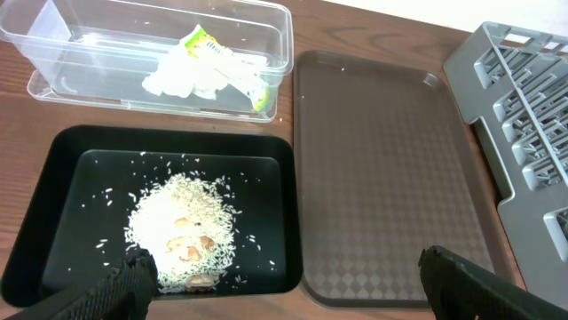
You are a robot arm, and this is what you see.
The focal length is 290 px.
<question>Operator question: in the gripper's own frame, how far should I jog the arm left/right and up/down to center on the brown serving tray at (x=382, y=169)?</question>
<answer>14.3 centimeters to the right, then 13.0 centimeters down</answer>
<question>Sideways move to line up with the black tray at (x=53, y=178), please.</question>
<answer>25.0 centimeters to the left</answer>
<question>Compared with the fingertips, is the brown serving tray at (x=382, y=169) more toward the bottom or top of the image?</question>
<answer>Top</answer>
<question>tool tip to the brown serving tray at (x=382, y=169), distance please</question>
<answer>Around 36.7 centimeters</answer>
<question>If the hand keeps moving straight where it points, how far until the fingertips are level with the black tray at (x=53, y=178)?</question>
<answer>Around 19.6 centimeters</answer>
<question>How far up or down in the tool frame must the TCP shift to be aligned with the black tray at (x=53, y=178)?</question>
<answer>8.0 centimeters down</answer>
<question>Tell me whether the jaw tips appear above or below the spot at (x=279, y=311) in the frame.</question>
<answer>Above</answer>
